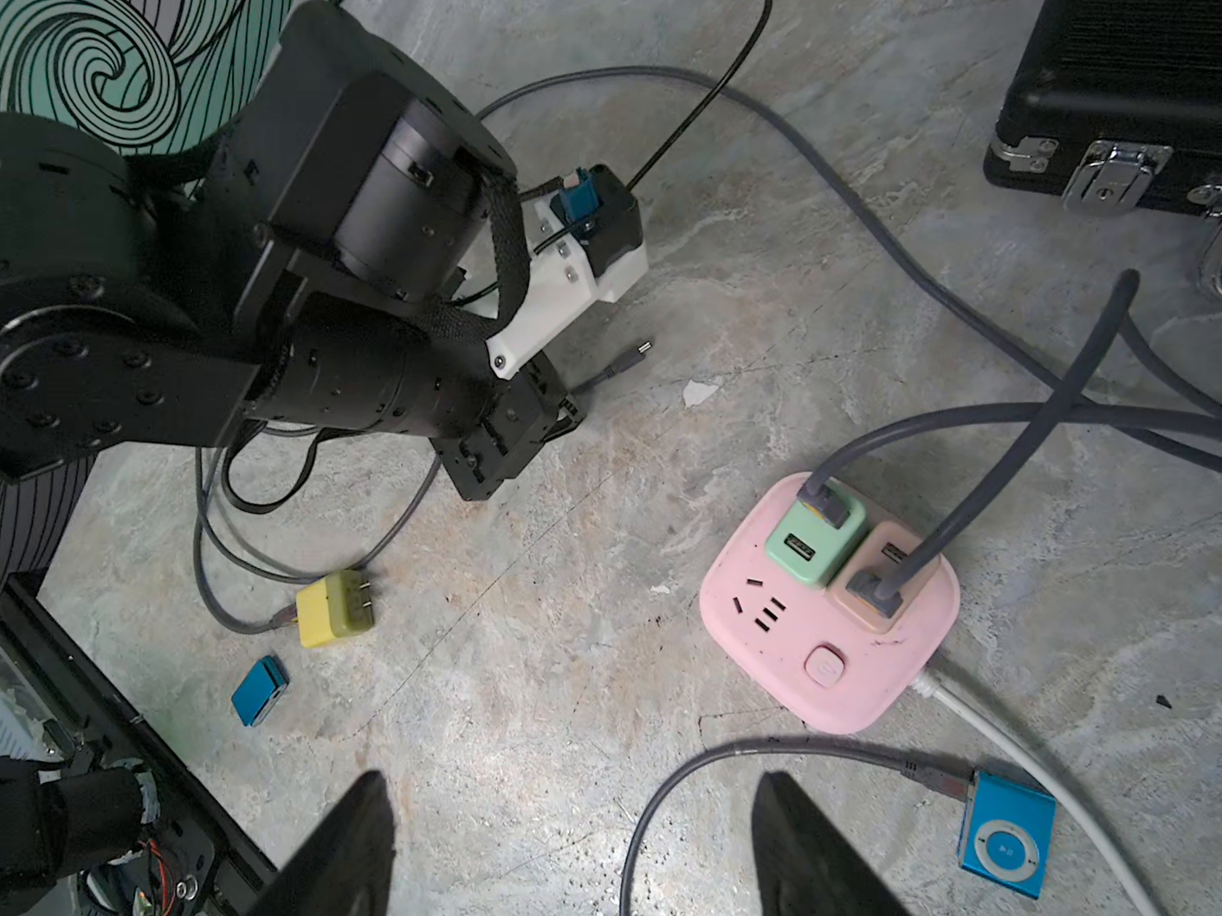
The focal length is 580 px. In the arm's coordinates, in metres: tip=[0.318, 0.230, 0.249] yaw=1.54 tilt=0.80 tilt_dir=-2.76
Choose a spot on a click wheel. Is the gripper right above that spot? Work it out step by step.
Click wheel: pixel (1006, 848)
Spot straight below the gripper: (739, 691)
Error right in the picture ≈ 0.109 m
Error up in the picture ≈ -0.056 m
Picture right, in the arm's axes = (cos(yaw), sin(yaw)) = (cos(1.54), sin(1.54)) = (0.031, 1.000)
Picture up, in the arm's axes = (-sin(yaw), cos(yaw)) = (-1.000, 0.031)
Move = error right × picture right + error up × picture up = 0.109 × (0.031, 1.000) + (-0.056) × (-1.000, 0.031) = (0.059, 0.107) m
Goal = tip + move = (0.318, 0.230) + (0.059, 0.107) = (0.377, 0.337) m
Length of the move = √(0.059² + 0.107²) = 0.122 m
Lined up (within 0.02 m)? 0.122 ≥ 0.02, so no
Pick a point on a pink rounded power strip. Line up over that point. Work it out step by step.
Pink rounded power strip: pixel (875, 682)
Spot straight below the gripper: (739, 691)
Error right in the picture ≈ 0.064 m
Error up in the picture ≈ 0.008 m
Picture right, in the arm's axes = (cos(yaw), sin(yaw)) = (cos(1.54), sin(1.54)) = (0.031, 1.000)
Picture up, in the arm's axes = (-sin(yaw), cos(yaw)) = (-1.000, 0.031)
Move = error right × picture right + error up × picture up = 0.064 × (0.031, 1.000) + 0.008 × (-1.000, 0.031) = (-0.006, 0.064) m
Goal = tip + move = (0.318, 0.230) + (-0.006, 0.064) = (0.312, 0.294) m
Length of the move = √((-0.006)² + 0.064²) = 0.064 m
Lined up before the move (within 0.02 m)? 0.064 ≥ 0.02, so no
